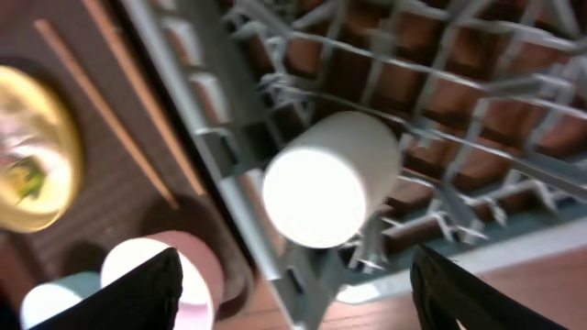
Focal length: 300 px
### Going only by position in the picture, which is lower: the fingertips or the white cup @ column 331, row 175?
the fingertips

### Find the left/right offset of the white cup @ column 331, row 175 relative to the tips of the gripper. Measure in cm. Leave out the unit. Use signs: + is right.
1.9

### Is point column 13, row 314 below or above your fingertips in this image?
below

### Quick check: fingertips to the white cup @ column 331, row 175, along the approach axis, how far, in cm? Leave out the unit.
5.6

